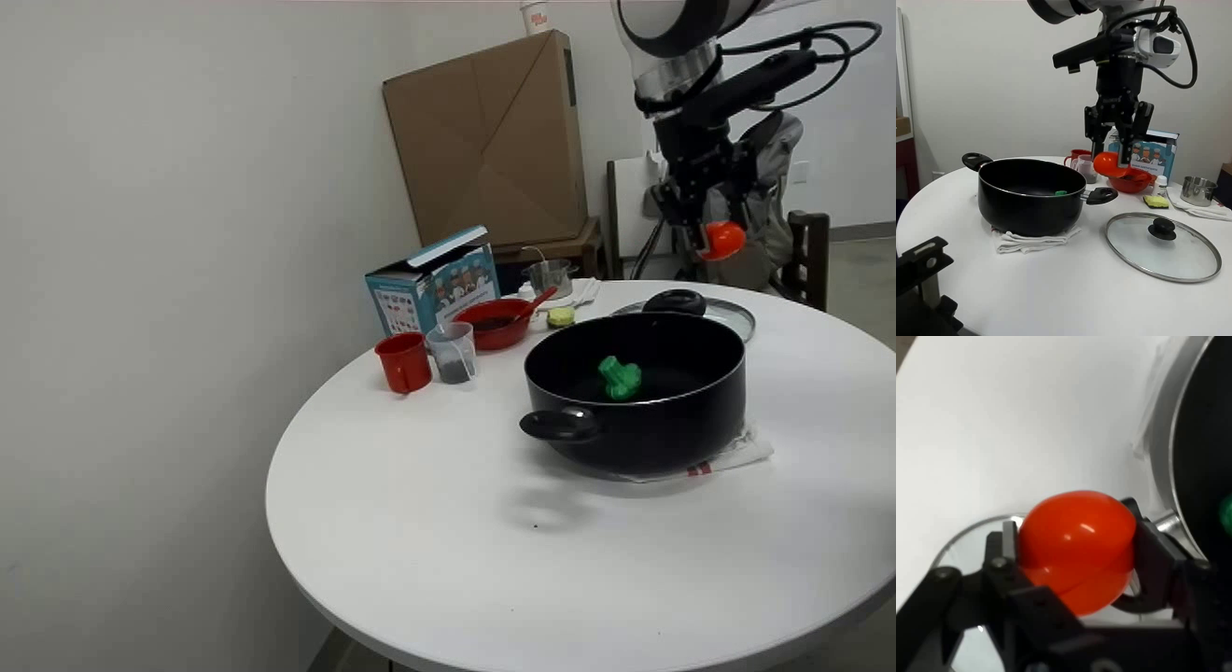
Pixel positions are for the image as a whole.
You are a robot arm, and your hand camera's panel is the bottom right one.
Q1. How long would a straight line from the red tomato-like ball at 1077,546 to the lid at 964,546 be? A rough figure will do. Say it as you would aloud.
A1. Twenty-six centimetres.

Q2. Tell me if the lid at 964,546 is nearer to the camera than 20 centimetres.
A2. No.

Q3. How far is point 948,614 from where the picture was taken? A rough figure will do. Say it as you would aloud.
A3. Ten centimetres.

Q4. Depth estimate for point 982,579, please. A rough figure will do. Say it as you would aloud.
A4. Twelve centimetres.

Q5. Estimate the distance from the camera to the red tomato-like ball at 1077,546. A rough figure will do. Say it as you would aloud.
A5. Fifteen centimetres.

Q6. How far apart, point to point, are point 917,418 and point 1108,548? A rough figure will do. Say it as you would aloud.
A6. Twenty-nine centimetres.

